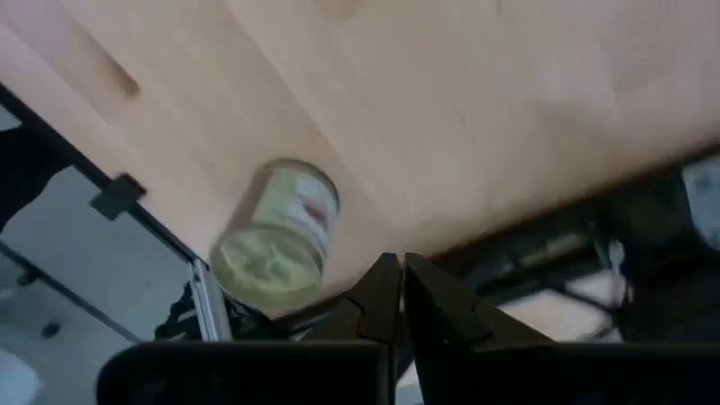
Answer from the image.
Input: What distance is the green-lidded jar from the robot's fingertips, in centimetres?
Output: ~14.6 cm.
